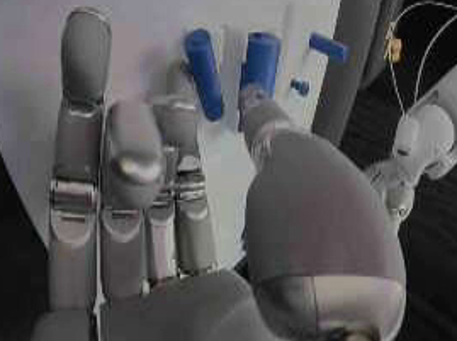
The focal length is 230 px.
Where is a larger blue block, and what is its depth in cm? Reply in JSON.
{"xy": [260, 58], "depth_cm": 15.0}
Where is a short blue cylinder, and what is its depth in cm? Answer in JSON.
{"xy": [206, 70], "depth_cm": 13.4}
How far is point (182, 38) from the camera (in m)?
0.135
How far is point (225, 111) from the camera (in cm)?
18.9
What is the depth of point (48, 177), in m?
0.106
